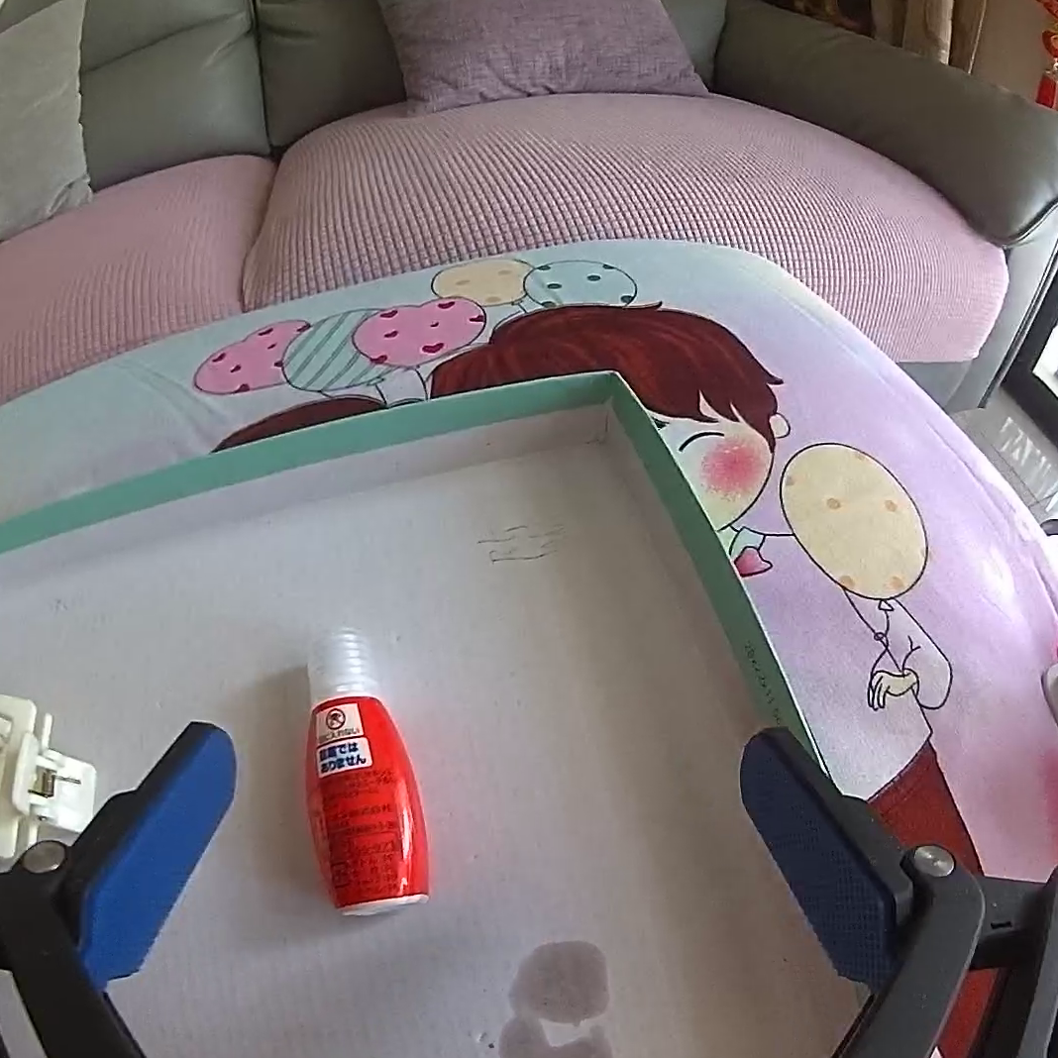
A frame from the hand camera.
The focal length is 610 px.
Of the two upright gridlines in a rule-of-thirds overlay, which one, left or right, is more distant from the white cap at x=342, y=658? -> right
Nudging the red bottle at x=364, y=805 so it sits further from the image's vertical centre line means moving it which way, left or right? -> left
